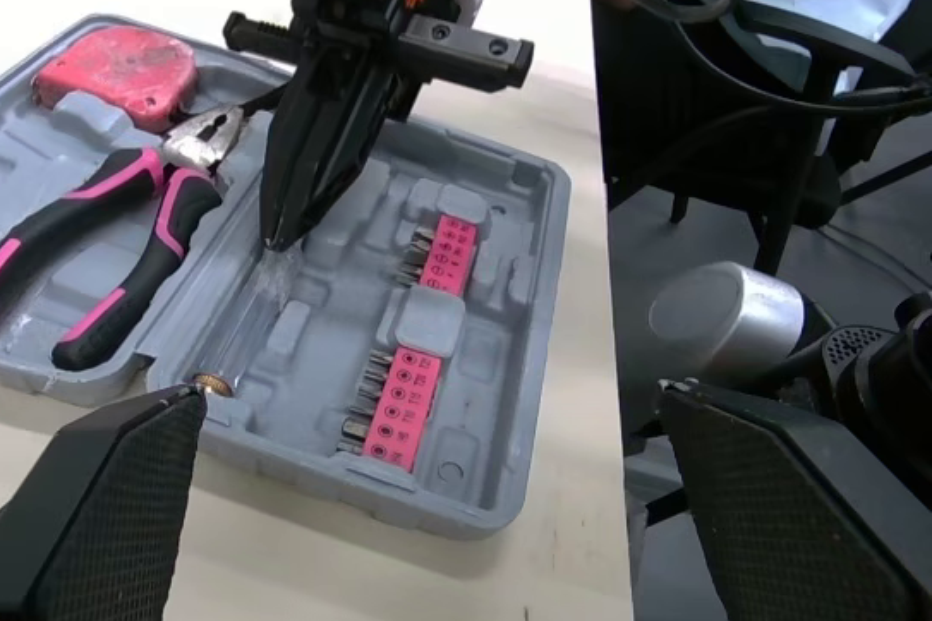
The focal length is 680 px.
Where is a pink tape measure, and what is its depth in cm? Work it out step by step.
Pixel: (117, 78)
Edge pixels: (57, 58), (192, 90)
Apparent size = √((192 - 57)² + (90 - 58)²) = 139 px
Actual size ≈ 5.8 cm
Depth = focal length · actual size / apparent size = 680 · 5.8 / 139 = 28.4 cm
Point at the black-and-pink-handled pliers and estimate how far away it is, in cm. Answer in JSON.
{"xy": [148, 277], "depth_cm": 23.0}
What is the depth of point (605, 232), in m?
0.315
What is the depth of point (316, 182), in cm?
22.3
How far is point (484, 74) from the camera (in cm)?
21.3
